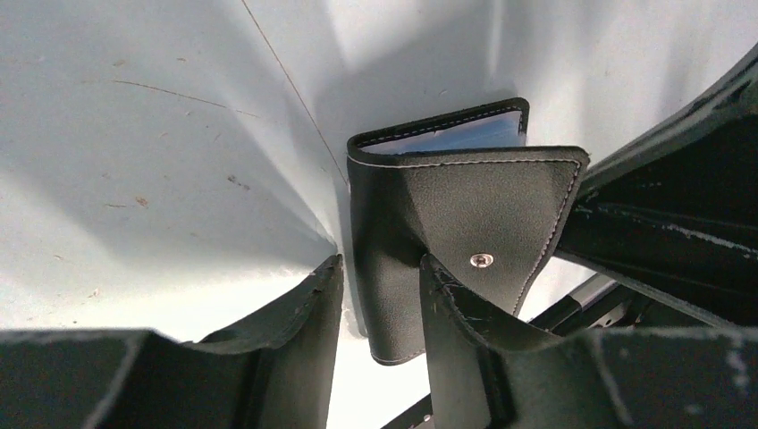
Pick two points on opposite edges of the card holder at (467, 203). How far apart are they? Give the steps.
Real size ≈ 7.9 cm
Opposite edges: (354, 255), (571, 204)
Size in pixels = √((571 − 354)² + (255 − 204)²) = 223 px
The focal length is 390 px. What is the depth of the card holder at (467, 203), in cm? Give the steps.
Depth = focal length × real size ÷ size in pixels = 390 × 7.9 ÷ 223 = 13.8 cm
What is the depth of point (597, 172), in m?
0.127
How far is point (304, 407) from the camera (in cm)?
8.3
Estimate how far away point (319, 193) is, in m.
0.133
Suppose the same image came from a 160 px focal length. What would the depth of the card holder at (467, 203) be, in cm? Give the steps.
Depth = focal length × real size ÷ size in pixels = 160 × 7.9 ÷ 223 = 5.7 cm
